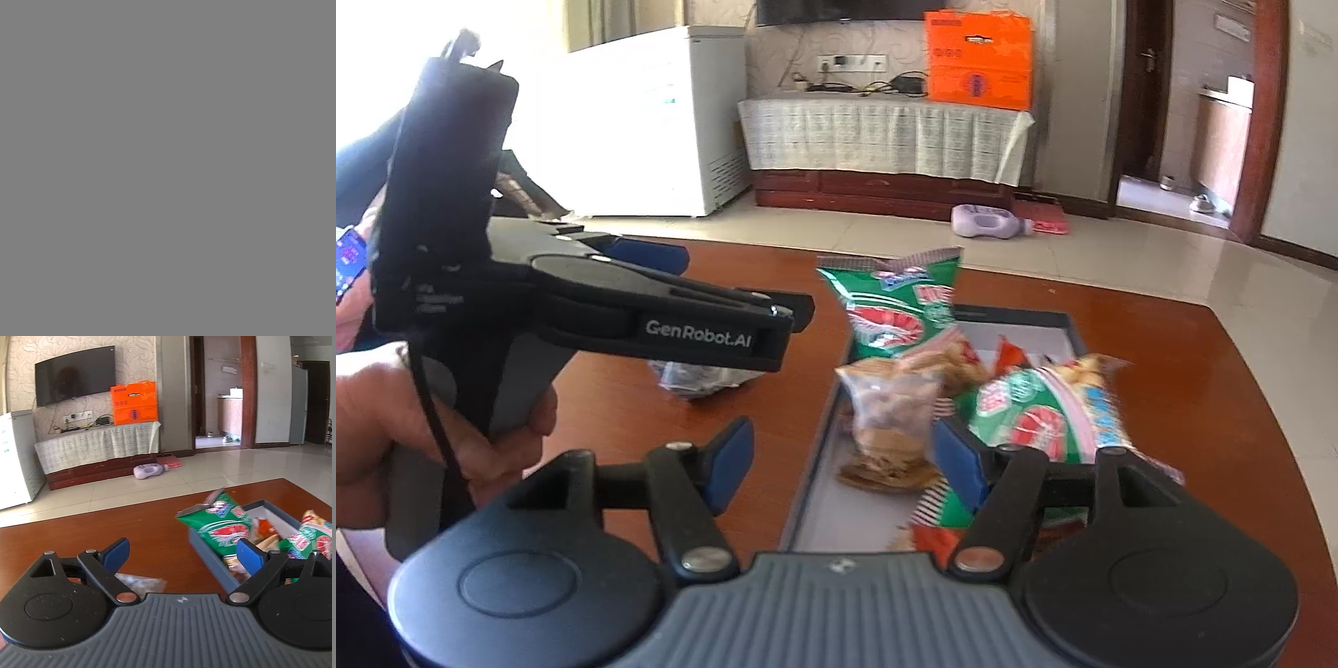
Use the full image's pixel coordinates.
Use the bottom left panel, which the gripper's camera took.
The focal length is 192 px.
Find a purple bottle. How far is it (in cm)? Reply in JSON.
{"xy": [149, 471], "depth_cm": 173.5}
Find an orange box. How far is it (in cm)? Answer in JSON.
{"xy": [134, 403], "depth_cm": 153.1}
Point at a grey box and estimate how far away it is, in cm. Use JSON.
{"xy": [207, 553], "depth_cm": 25.9}
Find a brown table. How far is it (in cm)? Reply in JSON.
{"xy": [81, 530], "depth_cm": 35.6}
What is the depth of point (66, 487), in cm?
166.0
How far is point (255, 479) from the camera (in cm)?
169.7
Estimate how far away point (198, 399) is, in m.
3.334
